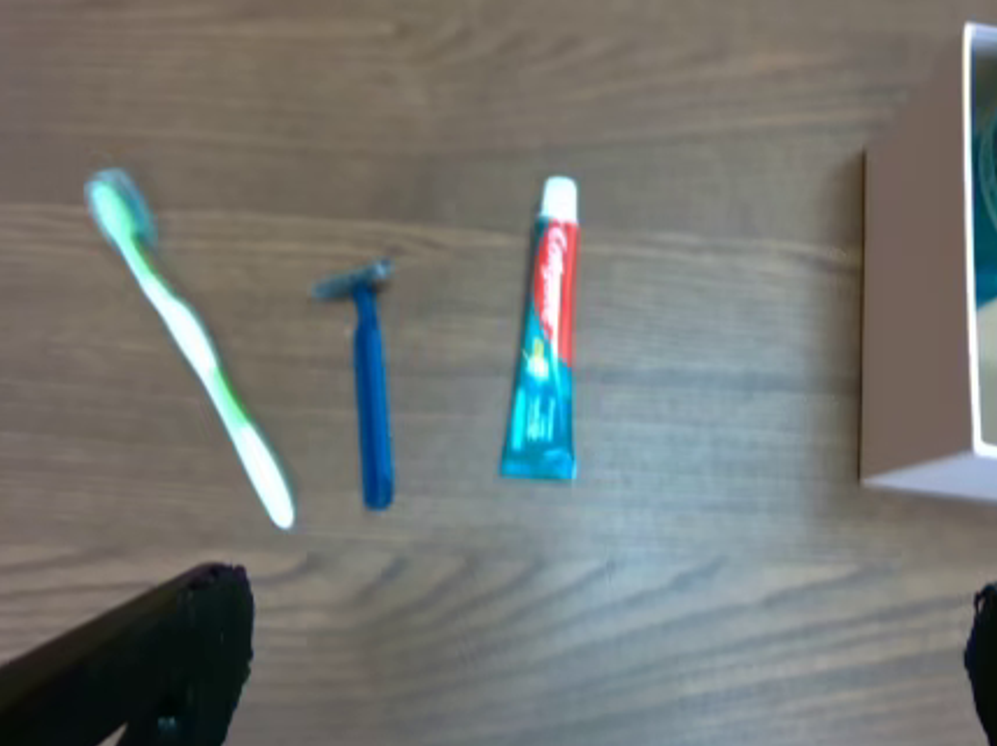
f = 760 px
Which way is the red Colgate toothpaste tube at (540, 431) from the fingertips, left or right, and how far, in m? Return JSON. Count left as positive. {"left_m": 0.030}
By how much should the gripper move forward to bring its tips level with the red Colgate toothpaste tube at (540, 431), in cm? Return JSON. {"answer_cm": 22.1}
